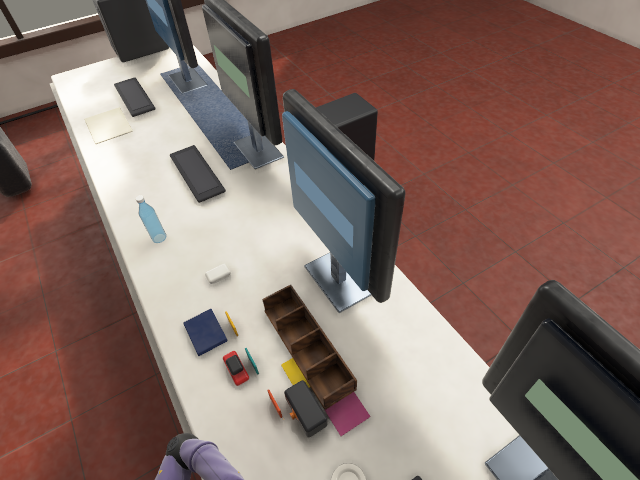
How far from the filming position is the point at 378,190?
3.716 feet

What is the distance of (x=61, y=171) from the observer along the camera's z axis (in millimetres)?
3522

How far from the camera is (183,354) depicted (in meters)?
1.640

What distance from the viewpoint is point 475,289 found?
2.640 metres

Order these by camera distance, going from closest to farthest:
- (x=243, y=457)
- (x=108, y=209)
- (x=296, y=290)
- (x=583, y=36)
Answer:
(x=243, y=457) → (x=296, y=290) → (x=108, y=209) → (x=583, y=36)

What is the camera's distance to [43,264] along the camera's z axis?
2906mm

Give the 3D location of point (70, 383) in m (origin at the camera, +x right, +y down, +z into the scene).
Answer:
(-1.353, 0.778, 2.362)

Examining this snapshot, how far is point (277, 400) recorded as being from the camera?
59.61 inches

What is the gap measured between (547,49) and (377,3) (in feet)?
6.827

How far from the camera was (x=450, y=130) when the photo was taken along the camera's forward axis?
365.7cm

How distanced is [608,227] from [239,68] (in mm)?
2577

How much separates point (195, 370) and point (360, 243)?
0.799m

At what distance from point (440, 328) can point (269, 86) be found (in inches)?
47.35

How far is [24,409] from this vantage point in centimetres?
228.1

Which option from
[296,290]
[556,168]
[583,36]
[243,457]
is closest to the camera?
[243,457]

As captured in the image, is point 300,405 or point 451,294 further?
point 451,294

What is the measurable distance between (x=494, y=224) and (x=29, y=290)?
121.02 inches

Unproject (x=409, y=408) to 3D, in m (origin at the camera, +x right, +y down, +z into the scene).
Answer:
(0.304, 0.572, 1.478)

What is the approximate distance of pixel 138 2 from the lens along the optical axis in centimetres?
291.5

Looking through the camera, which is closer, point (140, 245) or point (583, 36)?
point (140, 245)

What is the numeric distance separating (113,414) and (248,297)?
1.112 meters

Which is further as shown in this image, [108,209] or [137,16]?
[137,16]

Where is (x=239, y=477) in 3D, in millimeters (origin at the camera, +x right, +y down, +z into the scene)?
(-179, 528, 969)
